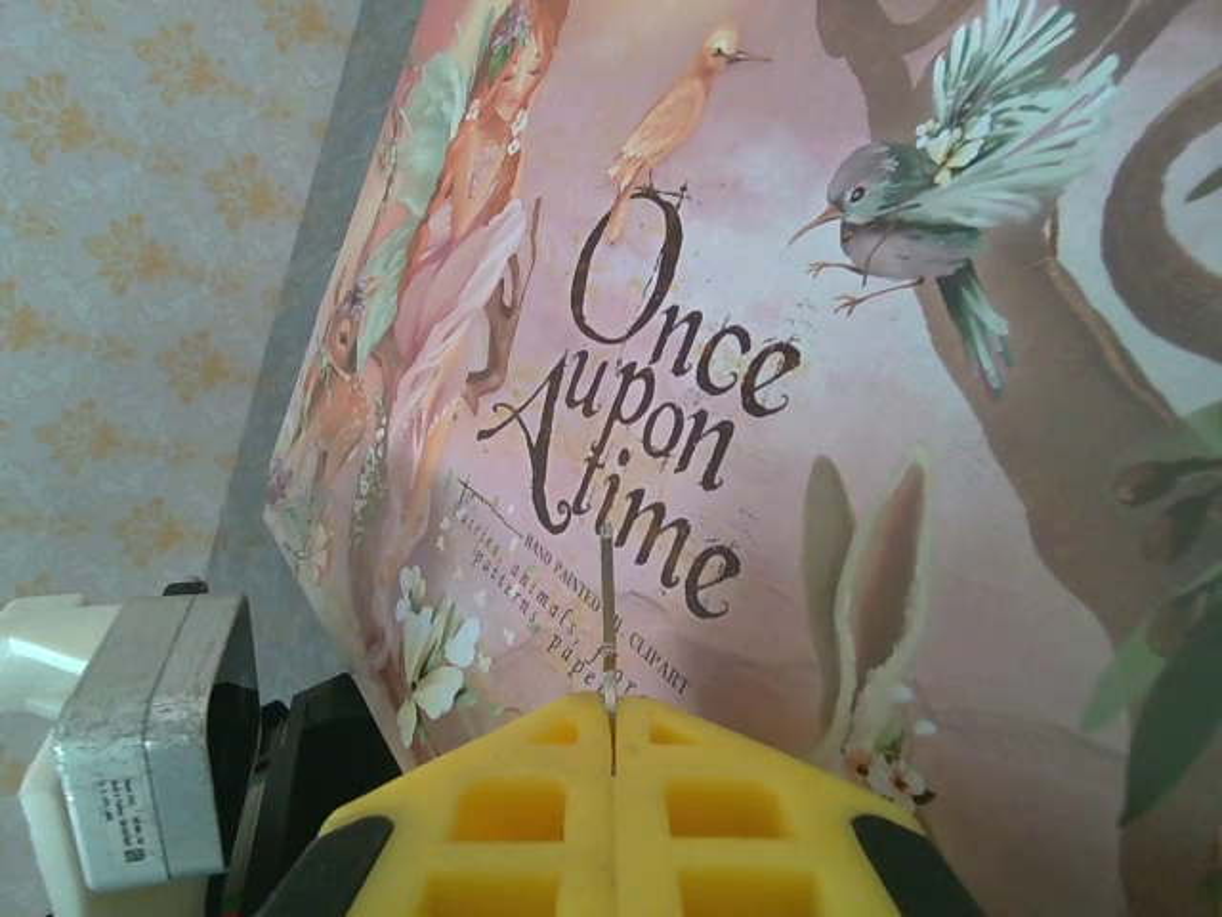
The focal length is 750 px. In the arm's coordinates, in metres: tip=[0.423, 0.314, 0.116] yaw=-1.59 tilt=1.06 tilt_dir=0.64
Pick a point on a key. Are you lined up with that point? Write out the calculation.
Key: at (608, 610)
Going straight down, the gripper lands at: (683, 730)
Error right in the image ≈ -0.012 m
Error up in the image ≈ 0.017 m
Image right, in the arm's axes = (cos(yaw), sin(yaw)) = (cos(-1.59), sin(-1.59)) = (-0.019, -1.000)
Image up, in the arm's axes = (-sin(yaw), cos(yaw)) = (1.000, -0.019)
Move = error right × image right + error up × image up = -0.012 × (-0.019, -1.000) + 0.017 × (1.000, -0.019) = (0.017, 0.012) m
New position = tip + move = (0.423, 0.314) + (0.017, 0.012) = (0.440, 0.326) m
Distance to move = √(0.017² + 0.012²) = 0.021 m
Lined up (within 0.02 m)? 0.021 ≥ 0.02, so no
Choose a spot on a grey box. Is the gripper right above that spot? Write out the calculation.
Grey box: at (146, 767)
Going straight down, the gripper lands at: (683, 730)
Error right in the image ≈ -0.084 m
Error up in the image ≈ -0.008 m
Image right, in the arm's axes = (cos(yaw), sin(yaw)) = (cos(-1.59), sin(-1.59)) = (-0.019, -1.000)
Image up, in the arm's axes = (-sin(yaw), cos(yaw)) = (1.000, -0.019)
Move = error right × image right + error up × image up = -0.084 × (-0.019, -1.000) + (-0.008) × (1.000, -0.019) = (-0.006, 0.084) m
New position = tip + move = (0.423, 0.314) + (-0.006, 0.084) = (0.417, 0.398) m
Distance to move = √((-0.006)² + 0.084²) = 0.084 m
Lined up (within 0.02 m)? 0.084 ≥ 0.02, so no
